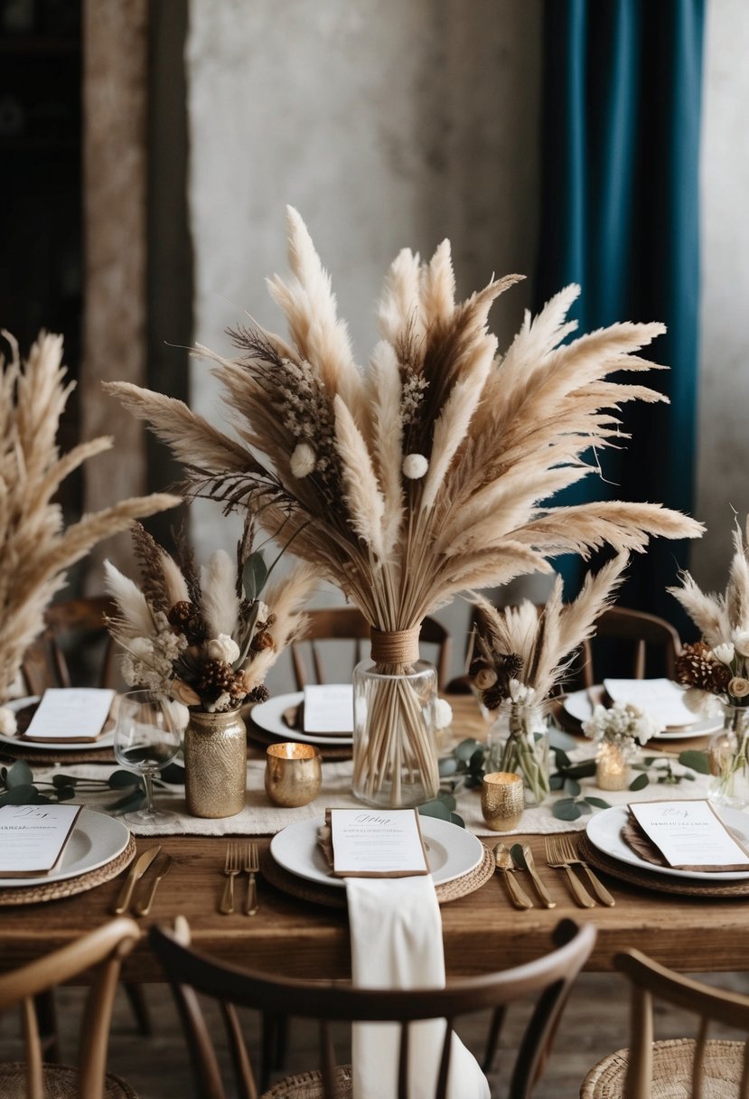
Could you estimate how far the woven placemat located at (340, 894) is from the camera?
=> About 2.05 metres from the camera.
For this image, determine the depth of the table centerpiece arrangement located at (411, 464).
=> Somewhere near 2.19 metres.
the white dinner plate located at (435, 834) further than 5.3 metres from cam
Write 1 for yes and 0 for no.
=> 0
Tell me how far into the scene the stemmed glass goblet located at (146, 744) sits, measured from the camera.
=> Estimated at 2.27 metres.
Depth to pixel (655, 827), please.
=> 2.21 metres, roughly.
